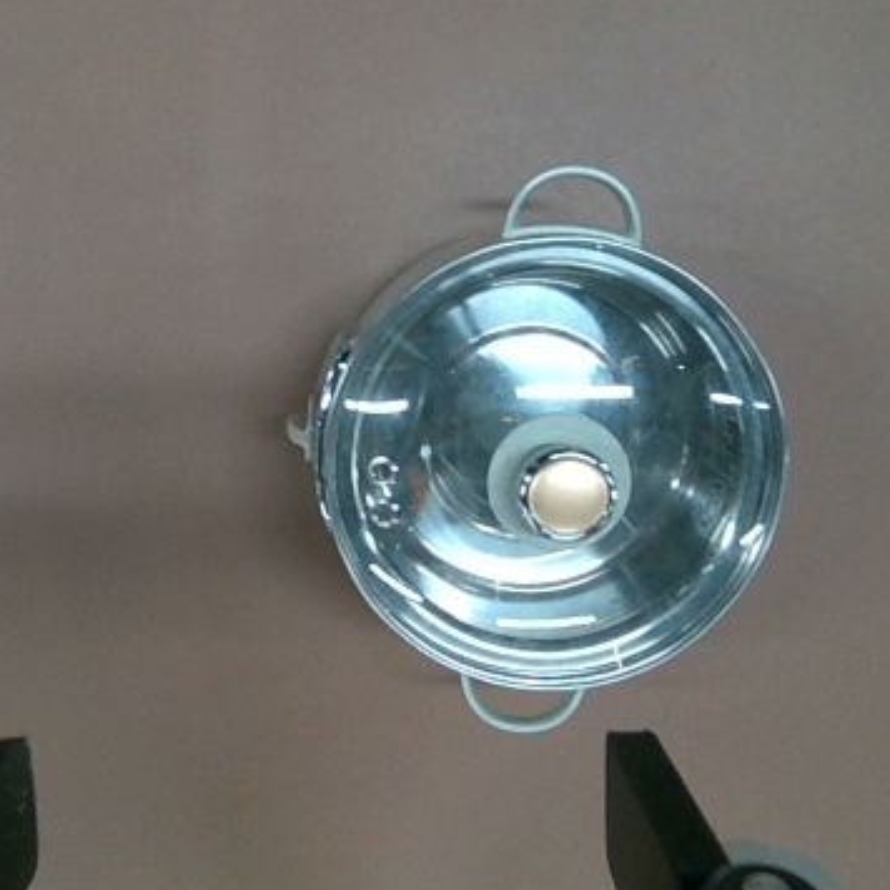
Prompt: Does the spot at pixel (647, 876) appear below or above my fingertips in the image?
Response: Below.

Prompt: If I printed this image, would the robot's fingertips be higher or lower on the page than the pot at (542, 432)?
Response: Lower.

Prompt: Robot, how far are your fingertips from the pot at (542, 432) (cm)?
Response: 32.1 cm.

